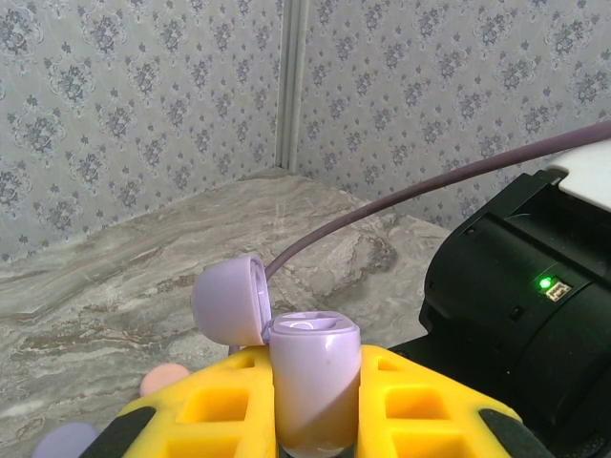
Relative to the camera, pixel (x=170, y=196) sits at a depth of 29 inches.
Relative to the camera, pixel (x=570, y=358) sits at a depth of 4 inches.
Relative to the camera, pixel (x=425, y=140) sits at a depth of 30 inches.
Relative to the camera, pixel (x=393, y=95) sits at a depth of 30 inches.
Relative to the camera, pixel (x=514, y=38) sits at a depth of 24 inches.
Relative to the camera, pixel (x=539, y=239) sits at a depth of 5 inches.
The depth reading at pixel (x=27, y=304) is 18 inches.
